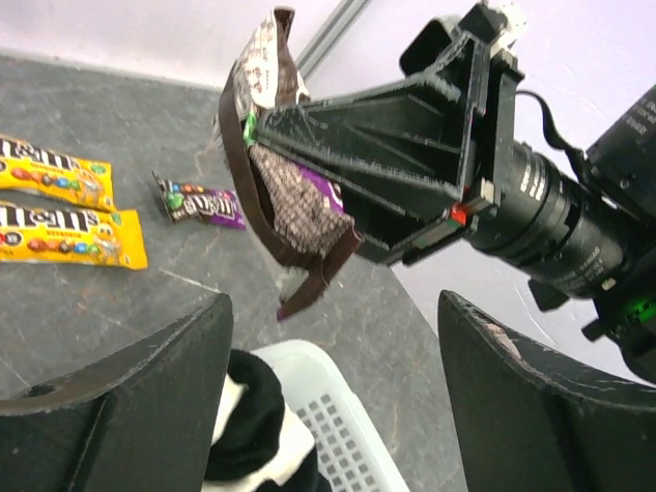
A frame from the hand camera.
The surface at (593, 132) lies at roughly 0.599 metres from the camera.
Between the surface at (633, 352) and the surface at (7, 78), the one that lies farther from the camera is the surface at (7, 78).
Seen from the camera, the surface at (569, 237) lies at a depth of 0.219 metres.
